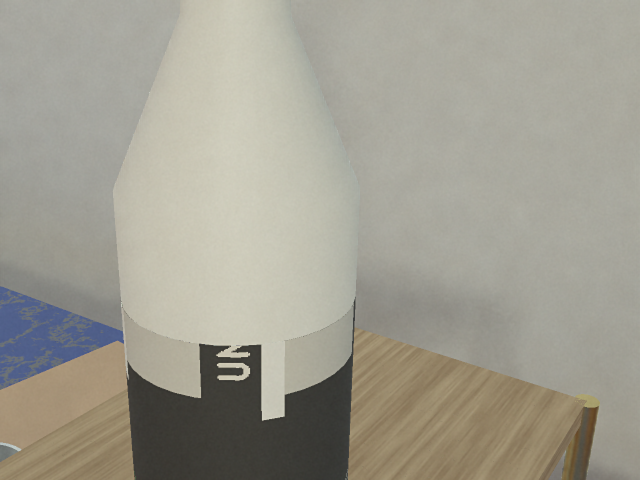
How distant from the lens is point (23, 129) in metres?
1.287

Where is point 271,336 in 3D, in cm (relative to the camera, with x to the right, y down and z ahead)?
(-1.4, 2.7, 21.6)

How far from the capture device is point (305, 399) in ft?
0.751

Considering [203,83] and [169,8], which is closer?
[203,83]

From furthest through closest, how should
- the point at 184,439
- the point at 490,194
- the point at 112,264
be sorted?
the point at 112,264 > the point at 490,194 > the point at 184,439

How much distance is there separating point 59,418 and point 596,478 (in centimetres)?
62.2

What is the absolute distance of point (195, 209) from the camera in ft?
0.665

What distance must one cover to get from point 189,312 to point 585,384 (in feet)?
2.487

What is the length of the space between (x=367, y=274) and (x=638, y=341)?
13.22 inches

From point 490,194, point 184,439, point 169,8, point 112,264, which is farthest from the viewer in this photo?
point 112,264

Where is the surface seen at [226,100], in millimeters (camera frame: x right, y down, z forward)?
(-25, -37, 203)

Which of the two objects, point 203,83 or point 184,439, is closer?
point 203,83

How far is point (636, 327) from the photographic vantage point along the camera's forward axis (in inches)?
32.37

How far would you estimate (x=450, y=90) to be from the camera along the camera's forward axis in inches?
33.77

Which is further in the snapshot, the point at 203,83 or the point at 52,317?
the point at 52,317

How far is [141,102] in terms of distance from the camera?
1.121m

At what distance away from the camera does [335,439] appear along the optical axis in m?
0.247

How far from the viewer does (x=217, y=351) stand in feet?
0.706

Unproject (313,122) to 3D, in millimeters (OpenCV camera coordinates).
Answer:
(-2, -33, 215)

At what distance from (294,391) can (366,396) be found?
249 mm

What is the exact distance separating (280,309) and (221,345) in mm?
20

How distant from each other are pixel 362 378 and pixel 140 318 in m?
0.283

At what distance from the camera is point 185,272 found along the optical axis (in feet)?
0.684
